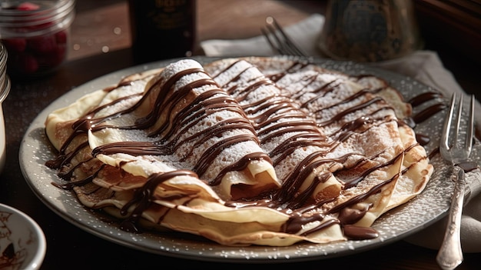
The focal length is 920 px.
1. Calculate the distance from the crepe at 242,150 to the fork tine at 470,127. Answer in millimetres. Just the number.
164
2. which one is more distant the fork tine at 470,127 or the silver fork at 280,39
silver fork
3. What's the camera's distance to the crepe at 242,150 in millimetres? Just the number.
537
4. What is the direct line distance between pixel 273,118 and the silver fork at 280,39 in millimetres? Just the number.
222
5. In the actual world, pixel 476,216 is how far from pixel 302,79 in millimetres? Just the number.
165
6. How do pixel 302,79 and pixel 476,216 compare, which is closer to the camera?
pixel 476,216
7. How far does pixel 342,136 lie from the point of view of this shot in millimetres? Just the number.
592
